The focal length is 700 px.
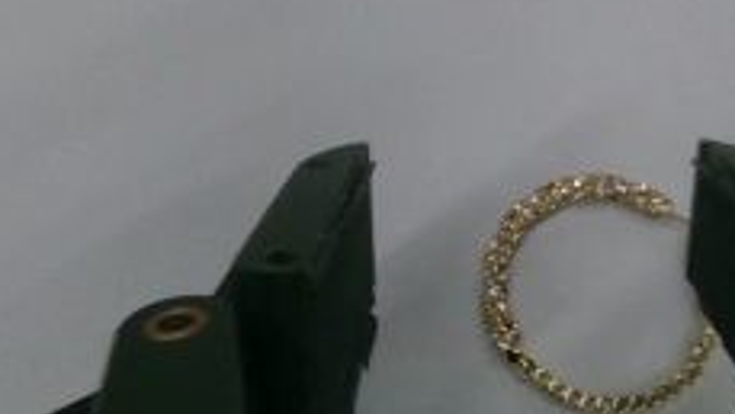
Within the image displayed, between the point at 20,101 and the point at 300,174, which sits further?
the point at 20,101

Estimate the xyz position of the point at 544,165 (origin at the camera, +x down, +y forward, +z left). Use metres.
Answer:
(-0.008, 0.138, -0.036)

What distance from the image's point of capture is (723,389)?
0.12 meters

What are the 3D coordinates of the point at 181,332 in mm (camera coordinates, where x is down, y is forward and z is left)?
(11, 68, 17)

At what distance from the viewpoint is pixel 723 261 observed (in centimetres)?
8.5

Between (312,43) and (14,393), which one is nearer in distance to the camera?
(14,393)

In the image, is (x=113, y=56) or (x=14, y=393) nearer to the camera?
(x=14, y=393)

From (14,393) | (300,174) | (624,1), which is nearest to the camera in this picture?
(300,174)

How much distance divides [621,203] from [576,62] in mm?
34

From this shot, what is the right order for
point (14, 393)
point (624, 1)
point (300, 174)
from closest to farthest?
point (300, 174) < point (14, 393) < point (624, 1)

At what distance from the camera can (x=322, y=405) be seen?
0.07 meters

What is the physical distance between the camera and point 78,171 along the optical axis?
0.14 m

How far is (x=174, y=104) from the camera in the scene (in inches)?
5.89

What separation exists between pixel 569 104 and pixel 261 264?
0.302 ft

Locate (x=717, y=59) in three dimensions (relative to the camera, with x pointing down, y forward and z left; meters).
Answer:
(-0.033, 0.144, -0.077)

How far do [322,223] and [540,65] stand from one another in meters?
0.09

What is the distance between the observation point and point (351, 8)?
0.16m

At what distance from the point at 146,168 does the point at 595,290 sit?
0.297ft

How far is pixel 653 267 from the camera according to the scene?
128 millimetres

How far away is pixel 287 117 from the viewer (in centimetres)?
14.6

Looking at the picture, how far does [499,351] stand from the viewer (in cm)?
12.5

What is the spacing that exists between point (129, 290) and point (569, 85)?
9.6 centimetres

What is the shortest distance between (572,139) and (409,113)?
0.113ft
